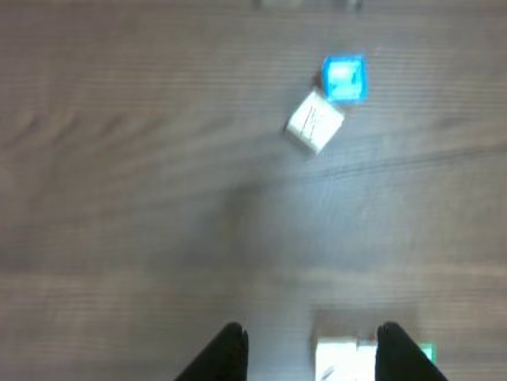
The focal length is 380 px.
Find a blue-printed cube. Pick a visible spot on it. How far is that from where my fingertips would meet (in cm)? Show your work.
Where the fingertips would meet: pixel (302, 343), depth: about 9.5 cm
Blue-printed cube: pixel (345, 67), depth: about 26.7 cm
Ahead = object depth - fingertip depth = 26.7 - 9.5 = 17.2 cm
Right of the fingertips: about 2.8 cm
Down from the fingertips: about -13.4 cm
Straight-line distance = sqrt(ahead^2 + right^2 + down^2) = sqrt(17.2^2 + 2.8^2 + (-13.4)^2) = 22.0 cm
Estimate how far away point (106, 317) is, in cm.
29.4
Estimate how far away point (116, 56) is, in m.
0.286
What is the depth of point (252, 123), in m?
0.295
